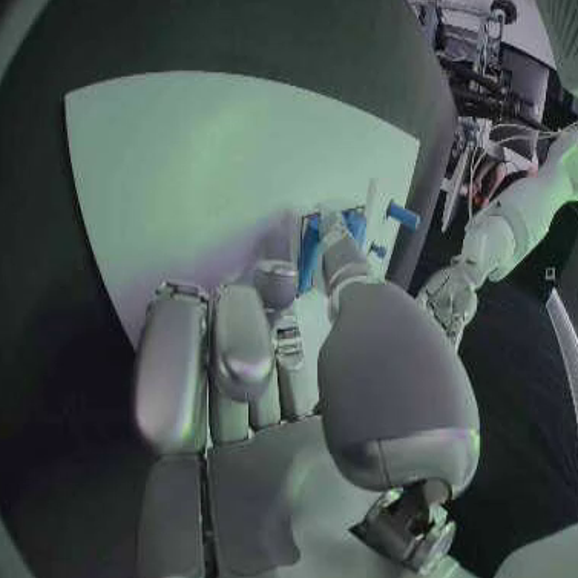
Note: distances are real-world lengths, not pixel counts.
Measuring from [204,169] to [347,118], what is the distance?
0.12m

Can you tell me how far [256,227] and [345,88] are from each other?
4.39 inches

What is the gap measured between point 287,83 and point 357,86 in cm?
7.8

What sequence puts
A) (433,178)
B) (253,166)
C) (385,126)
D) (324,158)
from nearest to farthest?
(253,166), (324,158), (385,126), (433,178)

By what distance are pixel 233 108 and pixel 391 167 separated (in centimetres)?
21.8

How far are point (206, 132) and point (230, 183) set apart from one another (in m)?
0.03

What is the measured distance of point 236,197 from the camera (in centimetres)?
11.0

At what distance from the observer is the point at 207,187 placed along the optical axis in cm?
9.7

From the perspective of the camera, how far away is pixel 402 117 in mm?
202

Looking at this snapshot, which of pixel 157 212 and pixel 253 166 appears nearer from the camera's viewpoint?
pixel 157 212

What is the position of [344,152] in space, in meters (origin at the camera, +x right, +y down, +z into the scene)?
(0.044, -0.093, 0.156)

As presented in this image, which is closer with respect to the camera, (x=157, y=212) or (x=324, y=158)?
(x=157, y=212)

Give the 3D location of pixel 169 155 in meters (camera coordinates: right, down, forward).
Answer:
(-0.054, -0.047, 0.078)

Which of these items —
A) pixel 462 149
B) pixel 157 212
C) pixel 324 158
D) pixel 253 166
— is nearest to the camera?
pixel 157 212

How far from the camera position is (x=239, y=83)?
0.08m

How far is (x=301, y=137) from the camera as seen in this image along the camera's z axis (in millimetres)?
123

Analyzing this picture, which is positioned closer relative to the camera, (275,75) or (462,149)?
(275,75)

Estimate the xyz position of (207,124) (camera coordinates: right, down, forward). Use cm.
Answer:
(-3.9, -6.2, 8.3)

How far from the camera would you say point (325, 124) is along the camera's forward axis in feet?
0.43

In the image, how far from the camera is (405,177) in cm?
27.3

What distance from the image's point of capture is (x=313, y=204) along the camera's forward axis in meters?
0.16

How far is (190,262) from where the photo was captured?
0.11 m

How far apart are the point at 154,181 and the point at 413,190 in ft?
1.31
